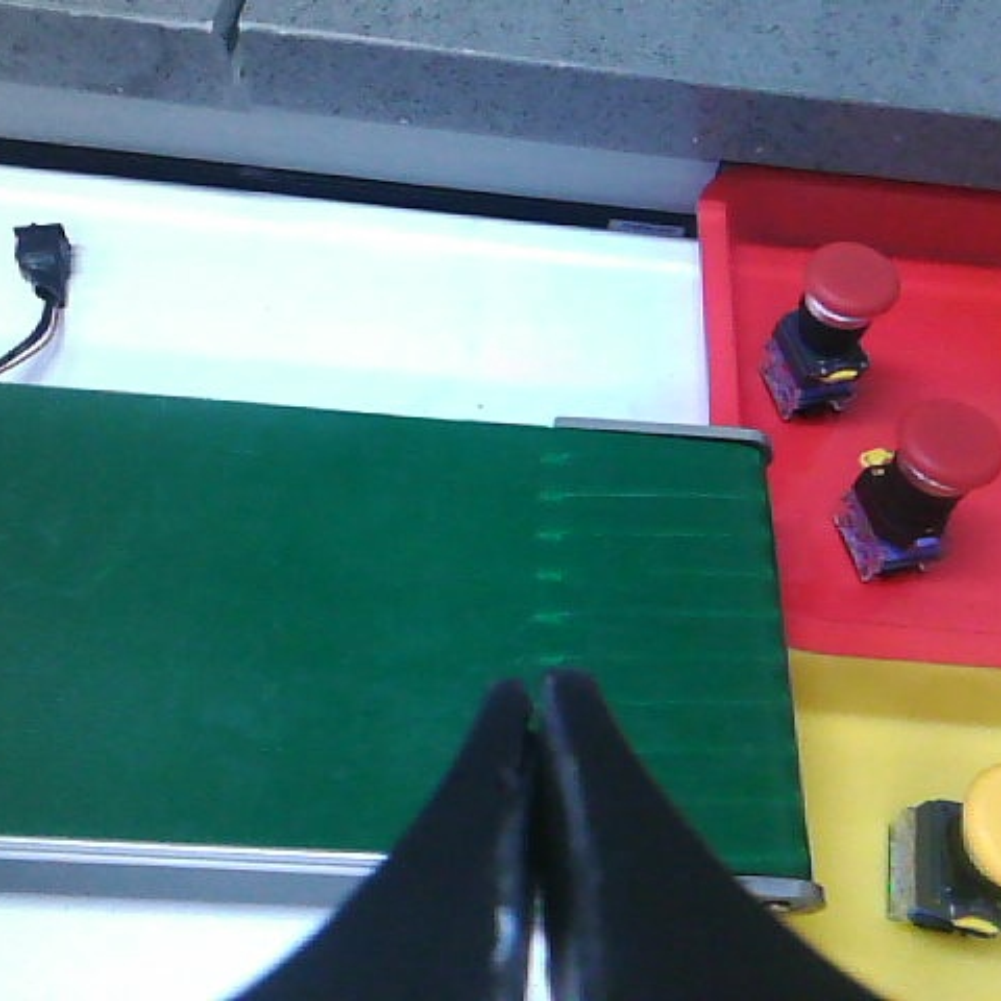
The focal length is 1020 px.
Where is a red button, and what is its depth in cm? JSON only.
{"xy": [853, 280], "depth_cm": 40.5}
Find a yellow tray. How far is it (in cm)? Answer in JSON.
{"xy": [899, 735], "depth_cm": 38.3}
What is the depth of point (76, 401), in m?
0.349
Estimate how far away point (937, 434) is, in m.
0.367
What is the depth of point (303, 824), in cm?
28.3
